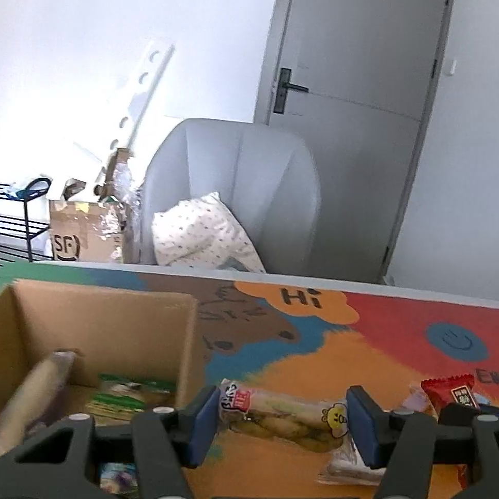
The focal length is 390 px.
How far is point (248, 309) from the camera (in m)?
0.465
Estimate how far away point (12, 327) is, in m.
0.244
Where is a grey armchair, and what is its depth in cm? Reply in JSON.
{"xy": [261, 168], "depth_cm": 100.7}
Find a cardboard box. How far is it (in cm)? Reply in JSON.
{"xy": [131, 333], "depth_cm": 27.3}
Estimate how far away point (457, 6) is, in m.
1.350
